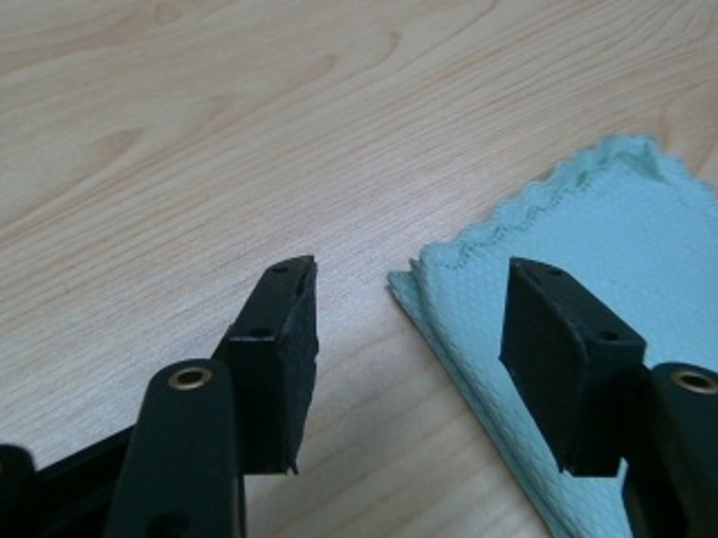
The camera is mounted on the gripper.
1. Along the viewing direction, how far away is the cloth at (606,279) (centimeters)?
Approximately 15.6cm.
2. Can you tell how much farther the camera is from the surface at (588,57) than from the surface at (499,402) (centimeters)?
The surface at (588,57) sits 8.8cm further back.
3. What's the camera-distance offset of the surface at (499,133) beyond the surface at (324,469) (centimeters)?
Roughly 6.6cm.
4. Tell me how far into the scene the surface at (279,189) sits, measured from the camera. I need it in centimeters.
Close to 16.6cm.
5. The surface at (447,72) — depth (centimeters)?
It's about 20.4cm away.
6. what's the real distance the cloth at (606,279) to the surface at (588,57)
I need it in centimeters.
They're about 12.0cm apart.
7. Check: the surface at (315,115) nearer than 8cm to camera?
no
